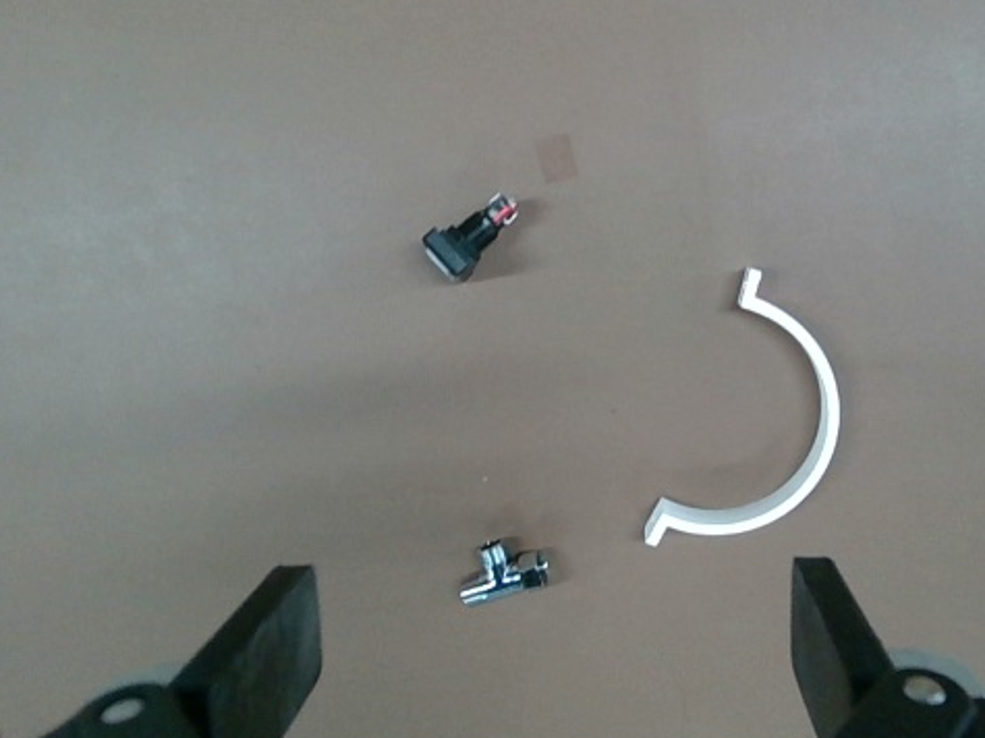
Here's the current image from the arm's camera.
1. 30 cm forward along the gripper axis — would that still leave it short of the small metal fitting at <507, 571>?
Yes.
2. The small metal fitting at <507, 571>, relative to the gripper: left side or right side? Reply in plain English.
To line up with the small metal fitting at <507, 571>, the gripper must shift left.
